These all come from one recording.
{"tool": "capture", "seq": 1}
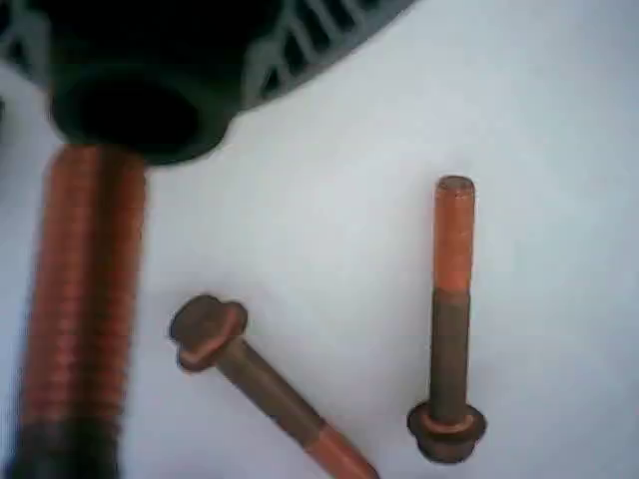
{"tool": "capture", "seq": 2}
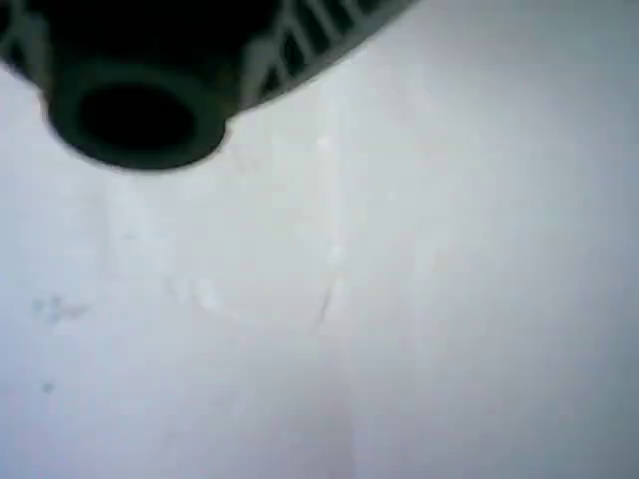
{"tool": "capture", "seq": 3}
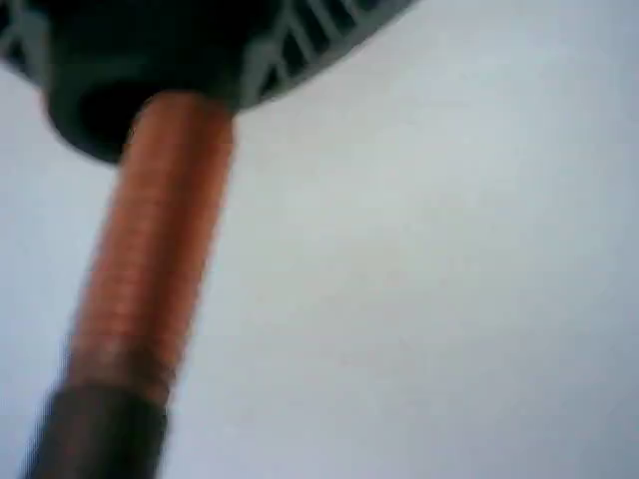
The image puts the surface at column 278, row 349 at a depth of 9 inches.
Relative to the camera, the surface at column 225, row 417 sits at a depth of 8 inches.
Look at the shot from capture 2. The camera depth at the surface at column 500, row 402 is 10 inches.
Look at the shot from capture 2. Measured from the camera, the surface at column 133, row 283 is 9 inches away.
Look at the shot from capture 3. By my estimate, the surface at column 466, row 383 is 9 inches from the camera.
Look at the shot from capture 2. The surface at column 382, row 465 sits 10 inches from the camera.
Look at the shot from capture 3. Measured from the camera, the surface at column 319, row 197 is 12 inches away.
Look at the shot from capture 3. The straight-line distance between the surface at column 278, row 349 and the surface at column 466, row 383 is 4 inches.
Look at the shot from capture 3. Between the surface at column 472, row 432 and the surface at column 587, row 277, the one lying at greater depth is the surface at column 587, row 277.
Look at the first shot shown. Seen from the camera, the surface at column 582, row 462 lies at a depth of 8 inches.
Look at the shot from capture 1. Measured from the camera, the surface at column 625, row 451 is 8 inches away.
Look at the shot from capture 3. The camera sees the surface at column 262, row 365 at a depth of 9 inches.
